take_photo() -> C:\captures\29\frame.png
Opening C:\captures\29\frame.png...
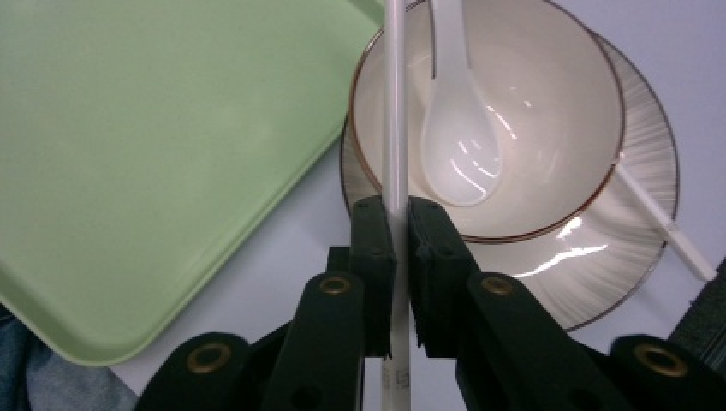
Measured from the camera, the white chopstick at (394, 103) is 9 centimeters away.
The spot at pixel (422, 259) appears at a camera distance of 8 centimeters.
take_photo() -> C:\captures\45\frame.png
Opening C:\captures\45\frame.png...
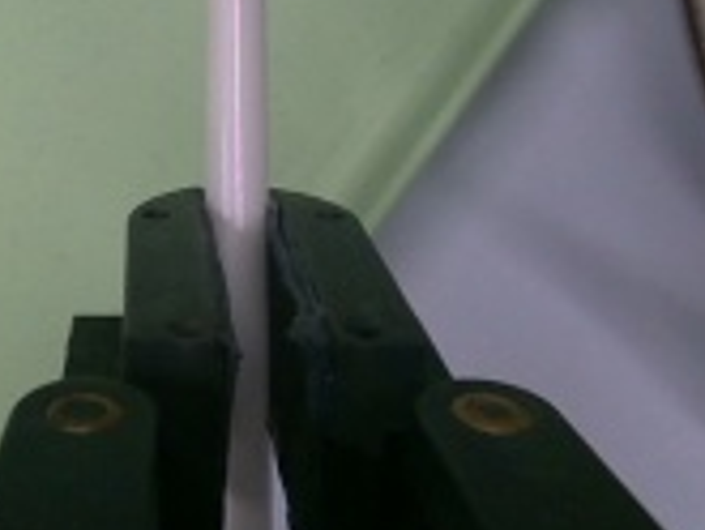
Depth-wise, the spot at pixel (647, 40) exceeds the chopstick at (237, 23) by 7 centimeters.
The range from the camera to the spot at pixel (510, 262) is 16 centimeters.
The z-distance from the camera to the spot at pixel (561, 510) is 7 centimeters.
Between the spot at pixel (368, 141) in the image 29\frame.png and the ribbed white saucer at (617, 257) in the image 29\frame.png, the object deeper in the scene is the ribbed white saucer at (617, 257) in the image 29\frame.png.
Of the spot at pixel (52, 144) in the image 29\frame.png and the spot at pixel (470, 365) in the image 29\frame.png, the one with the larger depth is the spot at pixel (52, 144) in the image 29\frame.png.
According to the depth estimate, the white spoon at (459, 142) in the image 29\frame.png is 19 centimeters from the camera.
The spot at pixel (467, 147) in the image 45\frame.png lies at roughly 16 centimeters from the camera.
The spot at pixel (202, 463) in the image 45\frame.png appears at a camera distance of 8 centimeters.
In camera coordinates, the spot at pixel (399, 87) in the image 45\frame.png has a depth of 16 centimeters.
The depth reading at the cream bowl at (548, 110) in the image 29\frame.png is 19 centimeters.
